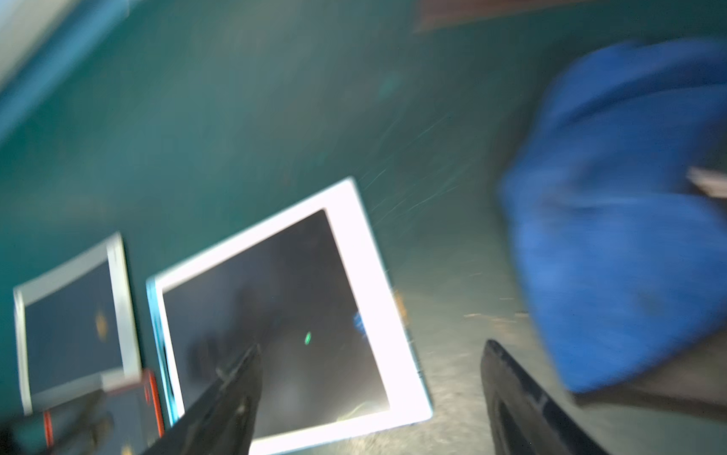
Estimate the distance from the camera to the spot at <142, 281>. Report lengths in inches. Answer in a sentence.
It's roughly 13.7 inches from the lens.
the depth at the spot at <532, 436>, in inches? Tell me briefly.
Approximately 2.8 inches.
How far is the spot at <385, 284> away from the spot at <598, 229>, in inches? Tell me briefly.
Roughly 5.8 inches in a straight line.
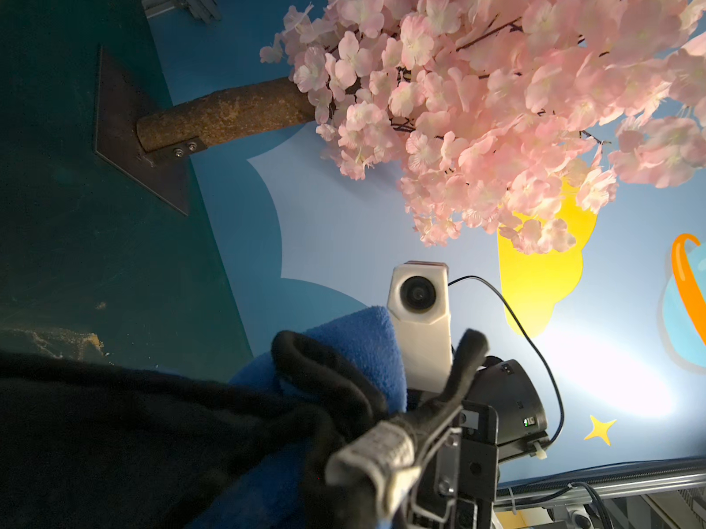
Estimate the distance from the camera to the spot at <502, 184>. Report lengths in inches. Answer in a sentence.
It's roughly 12.7 inches from the lens.
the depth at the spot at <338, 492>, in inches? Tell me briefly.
Approximately 2.6 inches.
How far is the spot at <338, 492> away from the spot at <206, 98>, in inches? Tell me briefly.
Roughly 16.7 inches in a straight line.
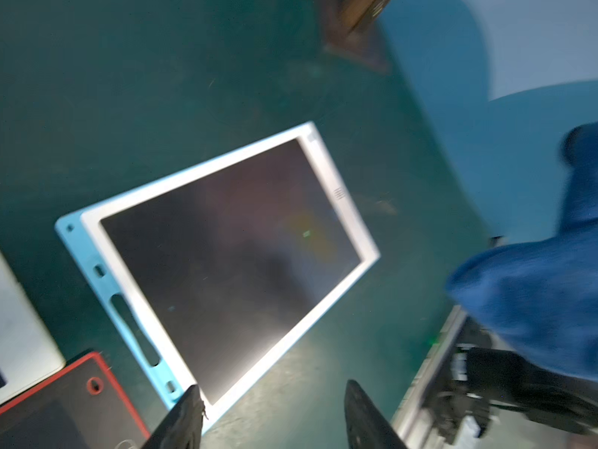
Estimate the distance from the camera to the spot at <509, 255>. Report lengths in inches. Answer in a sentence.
It's roughly 6.8 inches from the lens.
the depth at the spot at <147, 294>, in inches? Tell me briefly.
Approximately 7.1 inches.
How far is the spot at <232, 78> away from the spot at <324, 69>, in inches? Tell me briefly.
Roughly 5.7 inches in a straight line.
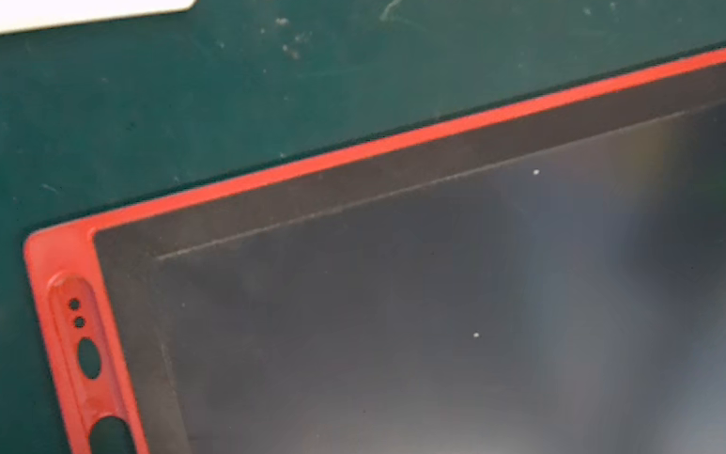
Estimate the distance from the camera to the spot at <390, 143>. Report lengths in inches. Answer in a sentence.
It's roughly 6.4 inches from the lens.
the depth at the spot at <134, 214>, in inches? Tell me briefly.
Approximately 5.5 inches.
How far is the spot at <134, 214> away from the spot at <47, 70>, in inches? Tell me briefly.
Roughly 1.4 inches in a straight line.
